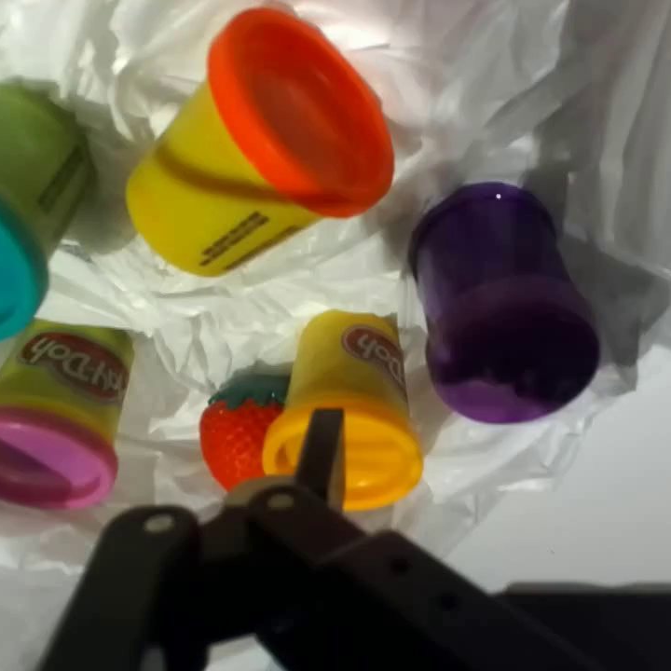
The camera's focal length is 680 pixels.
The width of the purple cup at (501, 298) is 4.0 cm.
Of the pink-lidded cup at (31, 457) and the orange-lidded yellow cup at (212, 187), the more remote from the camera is the pink-lidded cup.
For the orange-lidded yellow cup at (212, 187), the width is 4.6 cm.
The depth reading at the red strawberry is 22.8 cm.
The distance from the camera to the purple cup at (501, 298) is 16.3 cm.
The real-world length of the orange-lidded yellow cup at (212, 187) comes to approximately 6.4 cm.
